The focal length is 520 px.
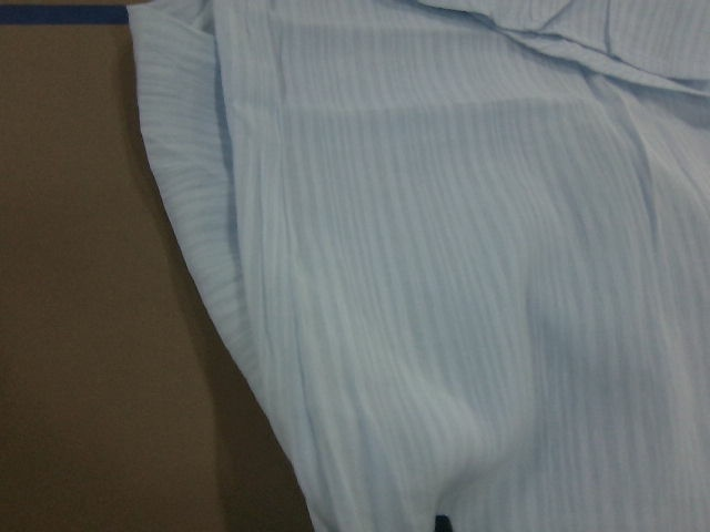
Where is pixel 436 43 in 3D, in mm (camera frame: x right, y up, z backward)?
(36, 100, -229)

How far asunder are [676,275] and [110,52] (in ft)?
0.790

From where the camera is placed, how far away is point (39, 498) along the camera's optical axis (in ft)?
0.495

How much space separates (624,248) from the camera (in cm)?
20.2

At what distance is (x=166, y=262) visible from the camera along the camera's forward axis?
0.180 meters

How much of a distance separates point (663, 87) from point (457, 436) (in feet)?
0.618

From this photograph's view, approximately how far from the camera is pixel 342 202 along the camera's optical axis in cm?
19.6

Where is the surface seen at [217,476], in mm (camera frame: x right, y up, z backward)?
(-43, -64, -160)

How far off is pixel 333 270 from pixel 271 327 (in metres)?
0.031

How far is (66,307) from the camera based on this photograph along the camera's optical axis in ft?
0.556

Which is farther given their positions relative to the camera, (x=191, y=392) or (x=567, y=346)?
(x=567, y=346)

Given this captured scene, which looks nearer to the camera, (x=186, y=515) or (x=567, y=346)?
(x=186, y=515)

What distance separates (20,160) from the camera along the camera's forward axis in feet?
0.602

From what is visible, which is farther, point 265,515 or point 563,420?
point 563,420

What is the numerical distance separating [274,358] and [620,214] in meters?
0.146

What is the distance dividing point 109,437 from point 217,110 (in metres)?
0.123

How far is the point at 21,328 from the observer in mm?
165

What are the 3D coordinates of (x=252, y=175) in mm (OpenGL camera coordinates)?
(-38, 35, -192)

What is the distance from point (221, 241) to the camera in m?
0.184

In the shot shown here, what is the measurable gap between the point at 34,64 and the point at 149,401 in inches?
5.42

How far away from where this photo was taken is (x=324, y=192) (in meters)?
0.197

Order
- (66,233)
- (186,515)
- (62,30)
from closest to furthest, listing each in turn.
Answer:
(186,515) → (66,233) → (62,30)

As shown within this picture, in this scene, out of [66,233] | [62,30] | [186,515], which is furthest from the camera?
[62,30]
